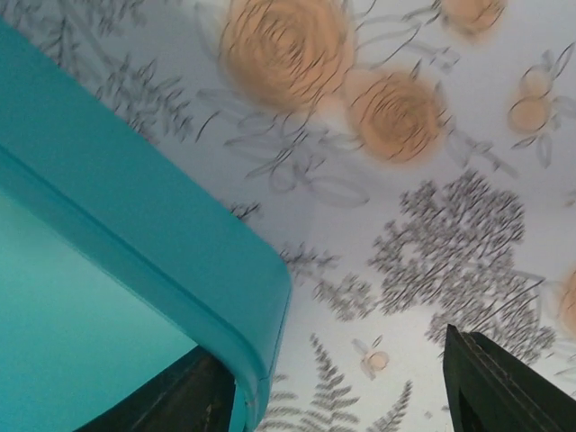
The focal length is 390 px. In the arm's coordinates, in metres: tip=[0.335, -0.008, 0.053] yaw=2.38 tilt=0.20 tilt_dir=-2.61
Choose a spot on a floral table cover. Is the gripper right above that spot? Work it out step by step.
Floral table cover: at (457, 146)
Where the gripper would land: (341, 282)
Error right in the image ≈ 0.039 m
Error up in the image ≈ 0.048 m
Image right, in the arm's axes = (cos(yaw), sin(yaw)) = (cos(2.38), sin(2.38)) = (-0.724, 0.690)
Image up, in the arm's axes = (-sin(yaw), cos(yaw)) = (-0.690, -0.724)
Move = error right × image right + error up × image up = 0.039 × (-0.724, 0.690) + 0.048 × (-0.690, -0.724) = (-0.061, -0.008) m
Goal = tip + move = (0.335, -0.008) + (-0.061, -0.008) = (0.274, -0.016) m
Distance to move = √((-0.061)² + (-0.008)²) = 0.062 m
Lined up (within 0.02 m)? 0.062 ≥ 0.02, so no
